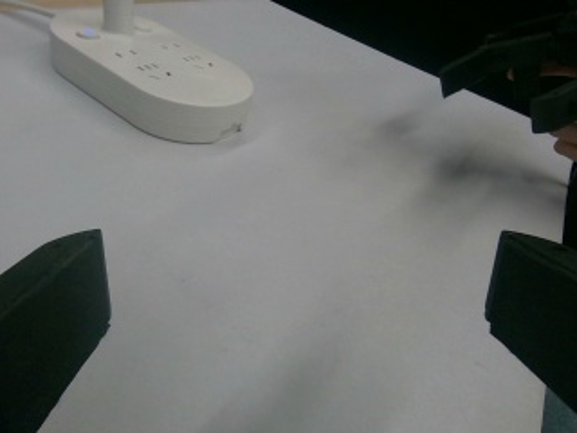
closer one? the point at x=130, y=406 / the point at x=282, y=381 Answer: point at x=130, y=406
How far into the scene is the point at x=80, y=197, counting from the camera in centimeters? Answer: 20.7
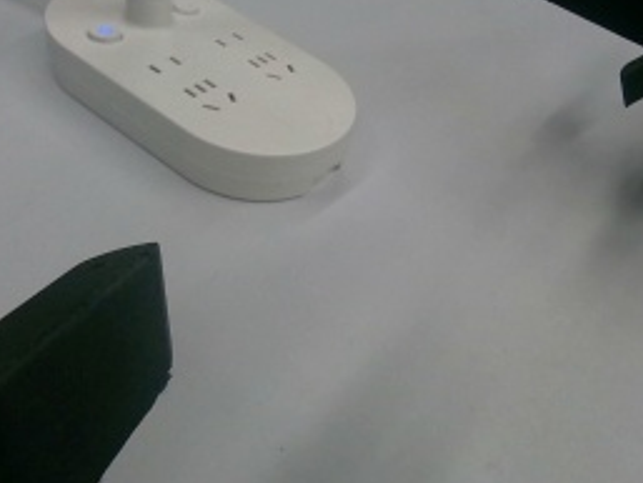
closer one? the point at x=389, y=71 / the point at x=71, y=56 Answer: point at x=71, y=56
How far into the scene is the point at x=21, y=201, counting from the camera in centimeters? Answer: 24.6
